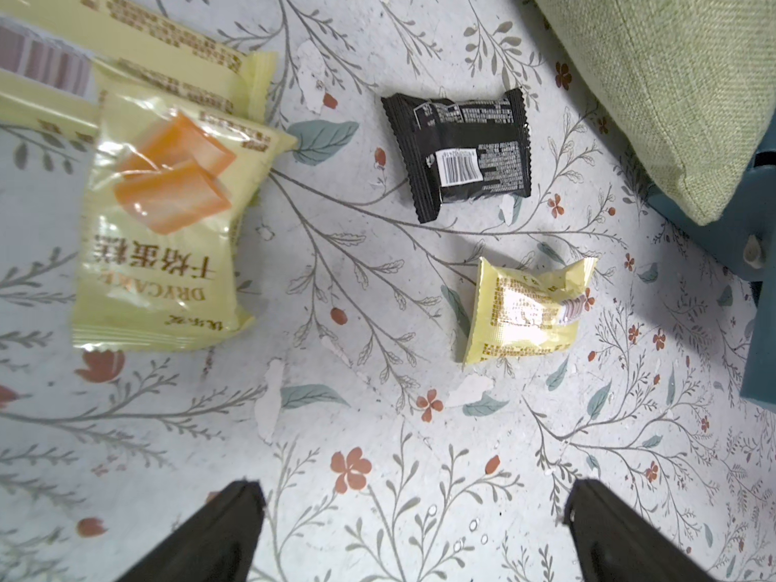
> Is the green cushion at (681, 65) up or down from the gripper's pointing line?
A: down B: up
B
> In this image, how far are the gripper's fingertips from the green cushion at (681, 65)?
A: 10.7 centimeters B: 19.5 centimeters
B
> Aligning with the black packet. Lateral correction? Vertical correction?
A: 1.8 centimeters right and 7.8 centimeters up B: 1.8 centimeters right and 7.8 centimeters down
A
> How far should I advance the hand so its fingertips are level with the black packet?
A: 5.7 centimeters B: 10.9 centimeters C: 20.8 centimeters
B
